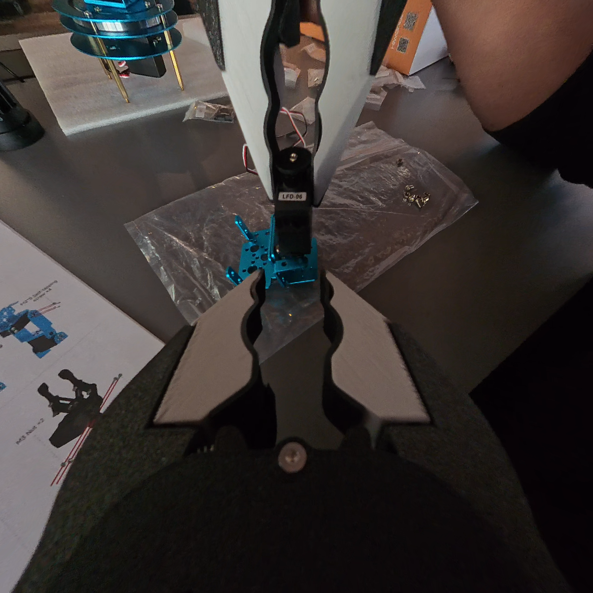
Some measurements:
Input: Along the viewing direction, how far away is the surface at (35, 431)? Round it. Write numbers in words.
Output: fourteen centimetres
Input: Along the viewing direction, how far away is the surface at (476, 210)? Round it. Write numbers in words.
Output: twenty-five centimetres
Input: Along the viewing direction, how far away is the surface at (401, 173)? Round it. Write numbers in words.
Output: twenty-eight centimetres
